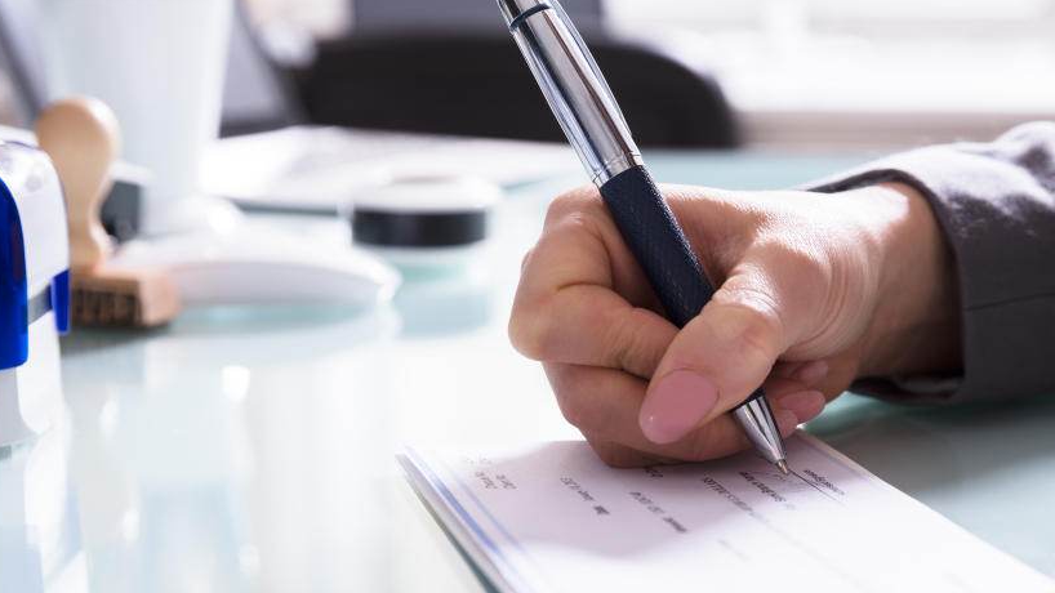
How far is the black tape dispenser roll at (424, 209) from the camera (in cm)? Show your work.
Edges: (349, 213), (494, 213)
Physical size: about 7.9 cm
Size in the image = 494 - 349 = 145 px
Focal length: about 1480 px
Depth = focal length * physical size / size in the image = 1480 * 7.9 / 145 = 80.6 cm
